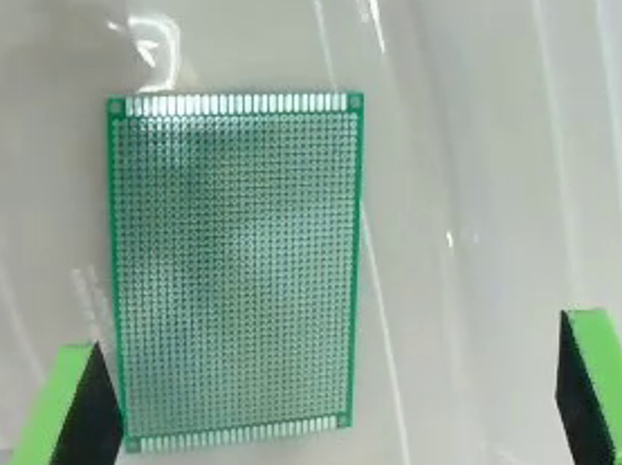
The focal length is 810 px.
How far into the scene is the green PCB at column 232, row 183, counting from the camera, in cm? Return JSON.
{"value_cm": 25.4}

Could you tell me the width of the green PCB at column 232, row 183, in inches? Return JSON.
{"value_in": 3.2}

